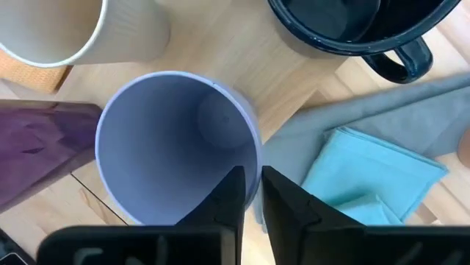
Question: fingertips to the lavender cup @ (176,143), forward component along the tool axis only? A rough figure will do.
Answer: 6 cm

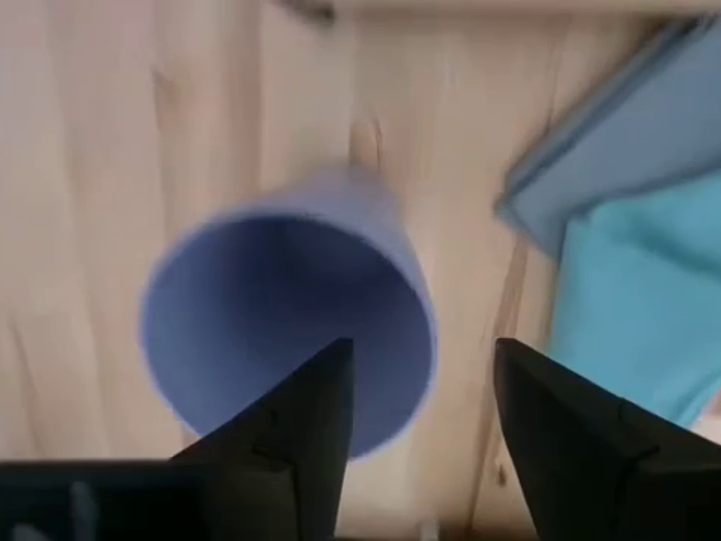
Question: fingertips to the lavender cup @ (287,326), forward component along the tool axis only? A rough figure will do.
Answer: 9 cm

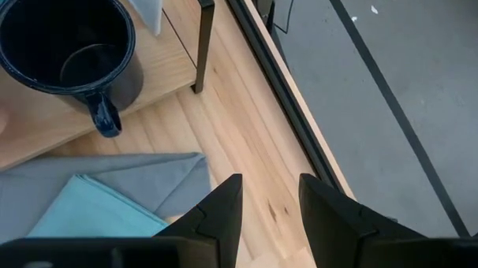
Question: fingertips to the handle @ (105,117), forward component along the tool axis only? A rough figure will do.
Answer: 12 cm

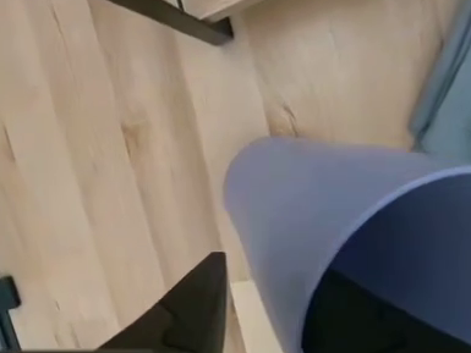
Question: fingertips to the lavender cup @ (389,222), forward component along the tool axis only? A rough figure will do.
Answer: 4 cm

